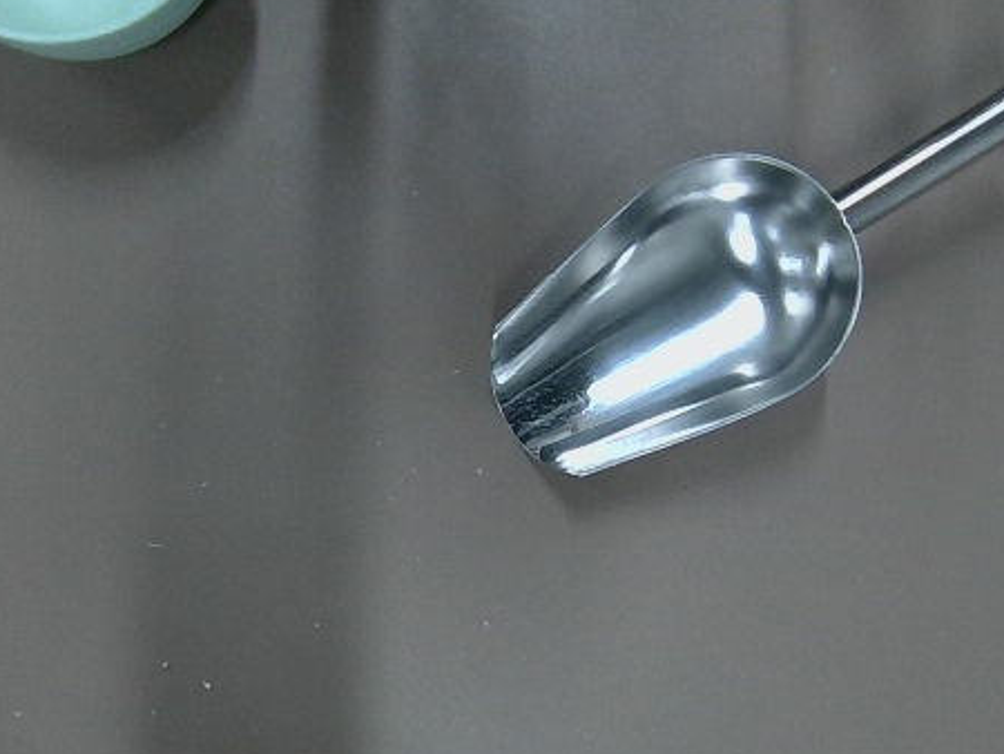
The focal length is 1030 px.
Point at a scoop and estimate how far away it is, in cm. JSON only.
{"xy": [708, 300], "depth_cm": 40.7}
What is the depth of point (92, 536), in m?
0.43
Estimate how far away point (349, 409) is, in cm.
43.2
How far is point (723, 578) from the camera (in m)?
0.43
